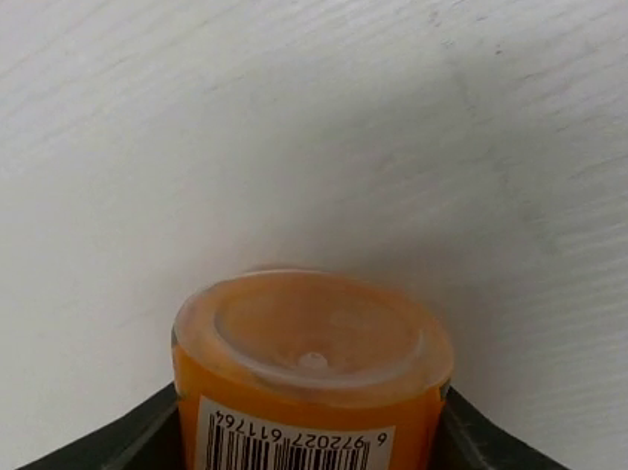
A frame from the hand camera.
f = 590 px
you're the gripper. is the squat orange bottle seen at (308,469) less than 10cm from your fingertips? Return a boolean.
true
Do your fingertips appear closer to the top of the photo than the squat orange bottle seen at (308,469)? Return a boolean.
true
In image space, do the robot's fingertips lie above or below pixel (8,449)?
above
